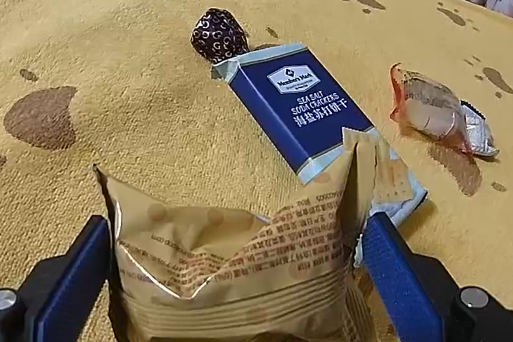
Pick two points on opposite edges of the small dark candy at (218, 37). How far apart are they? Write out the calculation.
True size ≈ 3.1 cm
Endpoints: (198, 53), (238, 22)
Apparent size = sqrt((238 - 198)^2 + (53 - 22)^2) = 51 px
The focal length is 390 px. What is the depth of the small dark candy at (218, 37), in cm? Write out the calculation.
Depth = focal length * true size / apparent size = 390 * 3.1 / 51 = 23.7 cm
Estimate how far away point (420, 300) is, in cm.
6.9
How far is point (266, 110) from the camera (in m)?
0.189
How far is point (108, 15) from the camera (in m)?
0.248
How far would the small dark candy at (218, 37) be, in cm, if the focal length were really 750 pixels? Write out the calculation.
Depth = focal length * true size / apparent size = 750 * 3.1 / 51 = 45.6 cm
